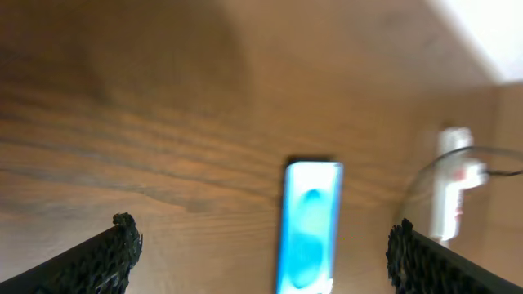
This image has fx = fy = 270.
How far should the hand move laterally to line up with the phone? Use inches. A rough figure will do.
2 inches right
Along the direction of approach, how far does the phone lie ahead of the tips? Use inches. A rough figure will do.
6 inches
